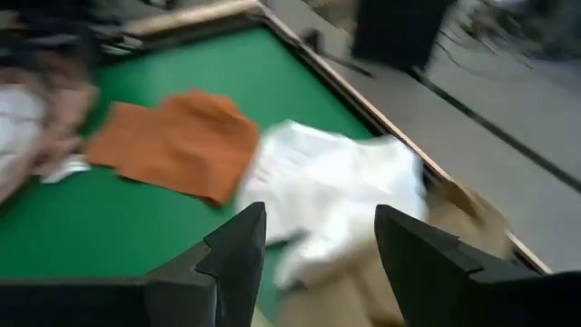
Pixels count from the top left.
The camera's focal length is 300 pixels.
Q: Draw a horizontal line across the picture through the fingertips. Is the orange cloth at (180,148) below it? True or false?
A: False.
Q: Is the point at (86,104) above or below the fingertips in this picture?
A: Above.
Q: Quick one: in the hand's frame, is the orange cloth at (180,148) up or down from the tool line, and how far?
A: Down: 2.6 in.
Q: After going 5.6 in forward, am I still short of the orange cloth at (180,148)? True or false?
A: True.
